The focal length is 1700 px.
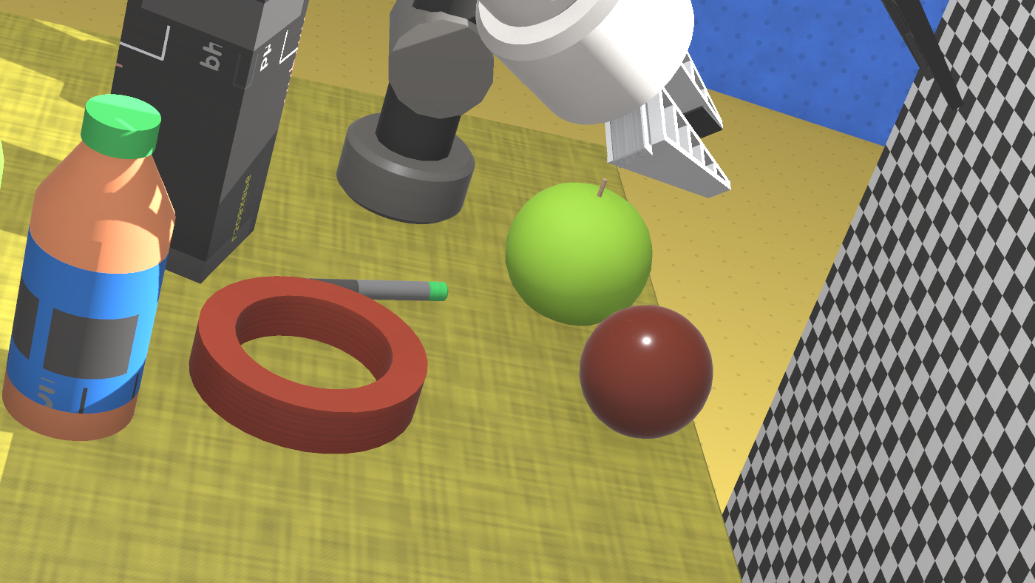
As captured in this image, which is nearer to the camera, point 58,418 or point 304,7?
point 58,418

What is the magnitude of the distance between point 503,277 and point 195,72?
228mm

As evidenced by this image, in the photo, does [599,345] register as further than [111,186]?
Yes

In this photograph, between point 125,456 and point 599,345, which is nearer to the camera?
point 125,456

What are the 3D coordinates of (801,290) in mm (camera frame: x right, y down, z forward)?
(438, -2, 2628)

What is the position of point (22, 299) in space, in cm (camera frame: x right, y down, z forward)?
(-20.7, 0.3, 71.1)

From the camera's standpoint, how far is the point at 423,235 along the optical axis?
0.974 metres

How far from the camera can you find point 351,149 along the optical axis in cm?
97.4

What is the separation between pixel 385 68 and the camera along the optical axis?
9.475 ft

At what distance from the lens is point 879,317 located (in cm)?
114.1

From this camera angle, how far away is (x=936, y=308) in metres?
1.064

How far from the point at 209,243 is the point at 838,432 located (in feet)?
1.656

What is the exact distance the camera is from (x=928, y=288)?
42.48 inches

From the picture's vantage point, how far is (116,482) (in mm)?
717

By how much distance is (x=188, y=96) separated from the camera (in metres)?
0.819

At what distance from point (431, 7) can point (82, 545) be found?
14.99 inches

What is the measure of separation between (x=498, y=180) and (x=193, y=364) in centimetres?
31.9
